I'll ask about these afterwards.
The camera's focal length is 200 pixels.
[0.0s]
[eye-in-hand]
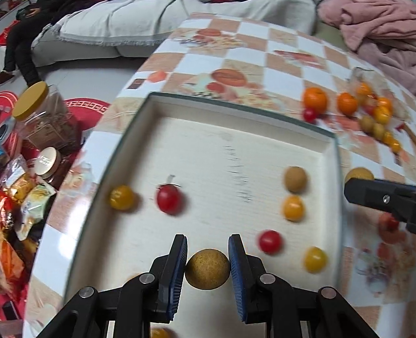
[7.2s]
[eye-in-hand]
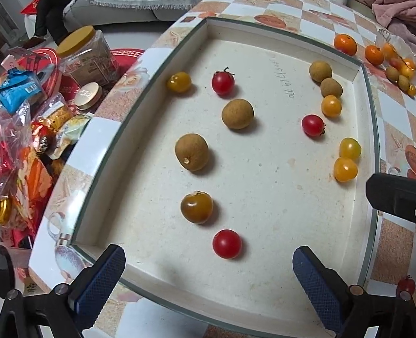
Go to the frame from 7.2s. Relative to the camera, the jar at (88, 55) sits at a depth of 355mm.
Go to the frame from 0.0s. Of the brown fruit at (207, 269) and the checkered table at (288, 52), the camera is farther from the checkered table.
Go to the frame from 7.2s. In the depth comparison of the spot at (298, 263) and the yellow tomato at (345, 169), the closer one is the spot at (298, 263).
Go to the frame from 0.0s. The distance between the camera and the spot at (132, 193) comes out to 170mm.
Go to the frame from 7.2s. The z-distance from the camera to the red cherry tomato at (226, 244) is 124mm.
